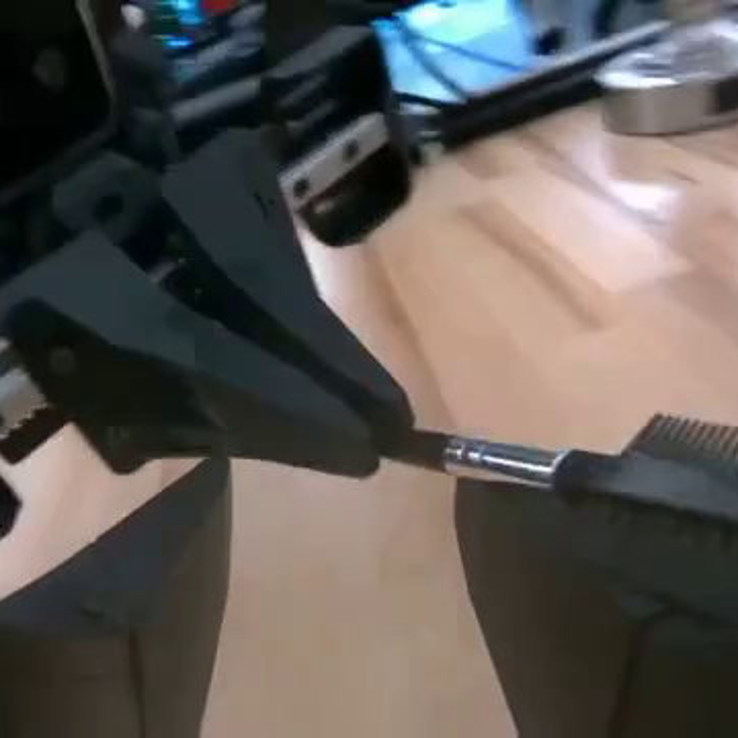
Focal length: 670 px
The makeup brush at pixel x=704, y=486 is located 0.051 metres from the end effector's fingertips.
